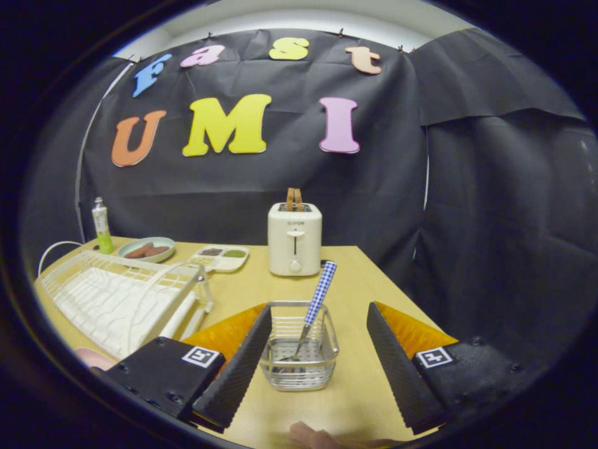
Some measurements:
How far are the spot at pixel (431, 207) and the spoon seen at (314, 308) from each other?
A: 18 cm
B: 30 cm
C: 78 cm
D: 48 cm
-> C
Report the point-to-point distance between the wooden counter seen at (354, 280) and the cream toaster seen at (294, 239).
A: 17 cm
B: 53 cm
C: 30 cm
-> A
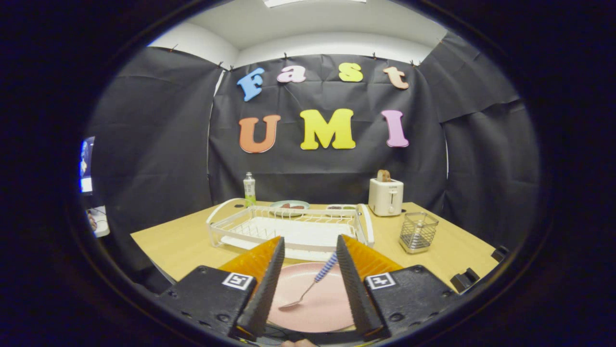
How far are the bottle seen at (250, 189) and the wooden counter seen at (192, 241) from each other?
A: 42 cm
B: 66 cm
-> A
Report the point-to-point distance between the spot at pixel (309, 75) and the dish rack seen at (288, 226).
A: 58 cm
B: 82 cm
C: 115 cm
D: 163 cm
-> C
